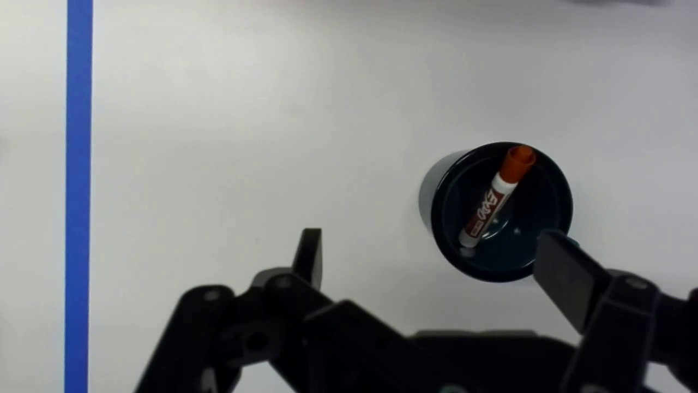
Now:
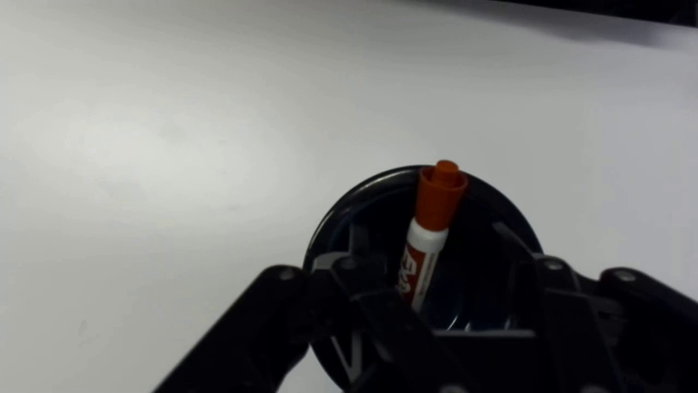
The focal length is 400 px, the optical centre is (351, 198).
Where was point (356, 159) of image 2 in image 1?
[423, 118]
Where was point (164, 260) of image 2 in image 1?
[299, 198]
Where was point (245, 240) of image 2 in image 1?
[350, 181]
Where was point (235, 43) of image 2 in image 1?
[325, 31]
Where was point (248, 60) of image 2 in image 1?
[337, 45]
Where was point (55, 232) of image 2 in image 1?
[225, 184]
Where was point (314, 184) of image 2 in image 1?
[394, 140]
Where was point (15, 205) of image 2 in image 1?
[195, 168]
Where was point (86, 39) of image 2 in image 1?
[213, 37]
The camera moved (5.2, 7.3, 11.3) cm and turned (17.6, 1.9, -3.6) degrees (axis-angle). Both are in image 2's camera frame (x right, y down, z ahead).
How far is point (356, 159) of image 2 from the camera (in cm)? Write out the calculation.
Same point in image 1: (423, 118)
Lens distortion: small
Corrected for the turn = (423, 118) rotated by (-17.6, -1.9, 3.6) degrees = (409, 246)
Parallax in y = 246 - 159 = 87 px
Pixels from centre = 246 - 198 = 48 px
Depth = (focal length * move down - pixels from centre * move ahead) / parallax = (400 * 7.3 - 48 * 11.3) / 87 = (2920 - 542.4) / 87 = 2377.6 / 87 = 27.3 cm
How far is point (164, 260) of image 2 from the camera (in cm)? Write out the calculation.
Same point in image 1: (299, 198)
Lens distortion: small
Corrected for the turn = (299, 198) rotated by (-17.6, -1.9, 3.6) degrees = (279, 321)
Parallax in x = 279 - 164 = 115 px
Pixels from centre = 279 - 351 = -72 px
Depth = (focal length * move right - pixels from centre * move ahead) / parallax = (400 * 5.2 - (-72) * 11.3) / 115 = (2080 - (-813.6)) / 115 = 2893.6 / 115 = 25.2 cm
